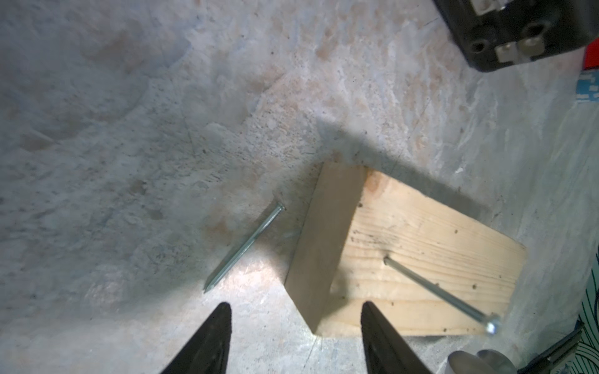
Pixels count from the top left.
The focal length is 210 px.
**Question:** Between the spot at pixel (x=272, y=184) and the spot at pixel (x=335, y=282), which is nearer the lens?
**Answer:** the spot at pixel (x=335, y=282)

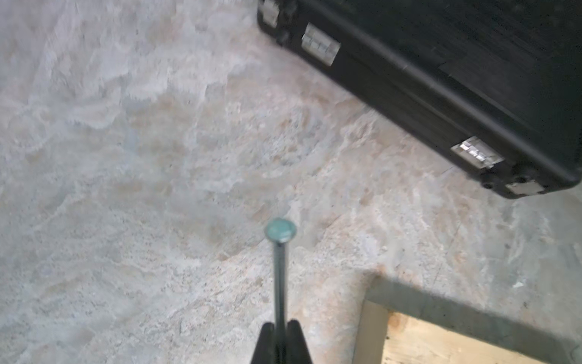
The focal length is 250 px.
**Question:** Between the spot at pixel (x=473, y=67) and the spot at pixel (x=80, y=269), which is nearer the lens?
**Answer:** the spot at pixel (x=80, y=269)

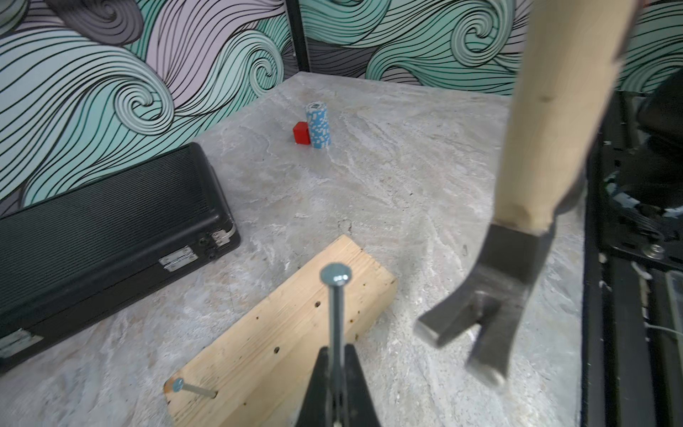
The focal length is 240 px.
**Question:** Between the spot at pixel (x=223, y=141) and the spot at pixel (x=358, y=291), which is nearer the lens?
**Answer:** the spot at pixel (x=358, y=291)

